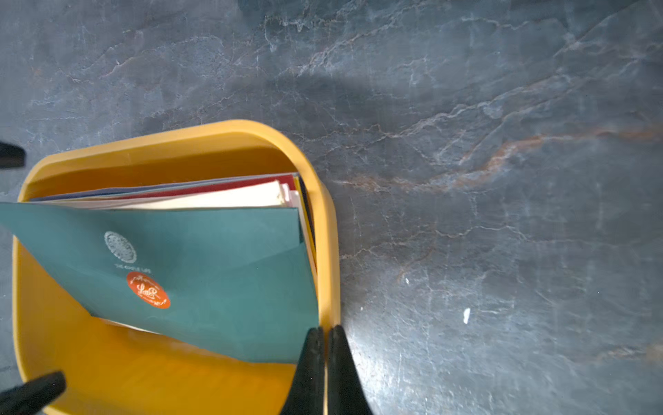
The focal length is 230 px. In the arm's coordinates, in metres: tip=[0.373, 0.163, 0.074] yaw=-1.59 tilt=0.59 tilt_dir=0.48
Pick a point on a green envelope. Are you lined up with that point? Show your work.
Green envelope: at (226, 260)
Going straight down, the gripper lands at: (356, 291)
Error right in the image ≈ -0.059 m
Error up in the image ≈ 0.025 m
Image right, in the arm's axes = (cos(yaw), sin(yaw)) = (cos(-1.59), sin(-1.59)) = (-0.019, -1.000)
Image up, in the arm's axes = (-sin(yaw), cos(yaw)) = (1.000, -0.019)
Move = error right × image right + error up × image up = -0.059 × (-0.019, -1.000) + 0.025 × (1.000, -0.019) = (0.026, 0.059) m
Goal = tip + move = (0.373, 0.163) + (0.026, 0.059) = (0.399, 0.222) m
Distance to move = √(0.026² + 0.059²) = 0.064 m
Lined up (within 0.02 m)? 0.064 ≥ 0.02, so no
